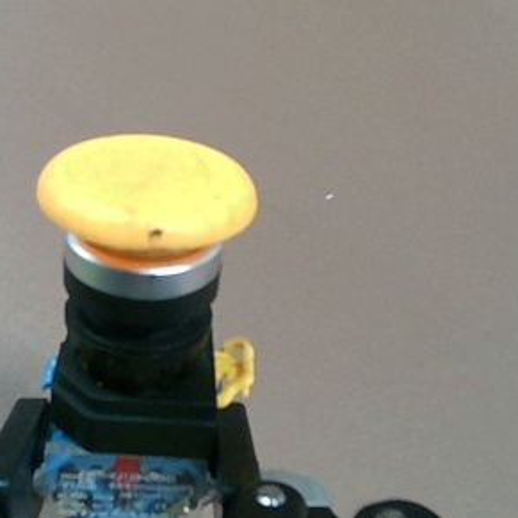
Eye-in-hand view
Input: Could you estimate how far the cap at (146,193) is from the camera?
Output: roughly 0.113 meters
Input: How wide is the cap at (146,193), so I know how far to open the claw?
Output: roughly 0.037 meters
